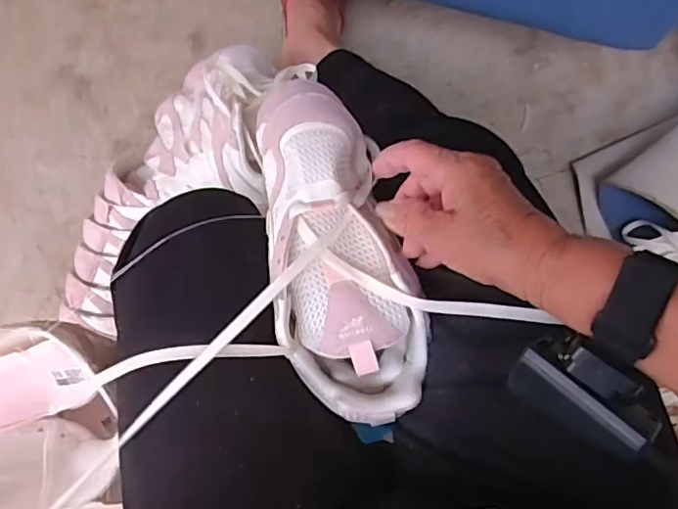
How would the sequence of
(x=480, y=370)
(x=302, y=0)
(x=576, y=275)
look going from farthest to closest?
(x=302, y=0), (x=480, y=370), (x=576, y=275)

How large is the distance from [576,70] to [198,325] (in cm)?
65.5

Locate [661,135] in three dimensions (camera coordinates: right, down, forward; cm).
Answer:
(41.3, -15.2, 72.1)

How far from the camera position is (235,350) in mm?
356

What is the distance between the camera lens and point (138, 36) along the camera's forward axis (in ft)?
2.66

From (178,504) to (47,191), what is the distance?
61.6cm

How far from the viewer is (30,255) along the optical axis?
0.79 meters

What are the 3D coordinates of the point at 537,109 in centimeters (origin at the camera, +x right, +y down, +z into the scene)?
(27.5, -20.1, 78.1)

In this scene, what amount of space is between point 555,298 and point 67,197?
0.72 metres

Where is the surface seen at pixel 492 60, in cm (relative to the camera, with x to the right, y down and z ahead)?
(21.3, -27.0, 78.2)

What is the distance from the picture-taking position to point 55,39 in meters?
0.81

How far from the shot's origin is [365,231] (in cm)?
37.7

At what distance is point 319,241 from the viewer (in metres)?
0.37

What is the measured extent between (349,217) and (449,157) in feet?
0.28

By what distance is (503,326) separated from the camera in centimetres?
34.0

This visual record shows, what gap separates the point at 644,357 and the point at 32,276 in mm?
769

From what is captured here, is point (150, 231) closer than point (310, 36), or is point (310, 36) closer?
point (150, 231)

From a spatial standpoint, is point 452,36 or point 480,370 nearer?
point 480,370

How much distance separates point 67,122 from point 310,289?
24.30 inches

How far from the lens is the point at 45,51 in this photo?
2.669 feet

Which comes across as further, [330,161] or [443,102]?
[443,102]

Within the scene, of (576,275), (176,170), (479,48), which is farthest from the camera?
(479,48)

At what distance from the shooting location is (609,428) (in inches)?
10.66
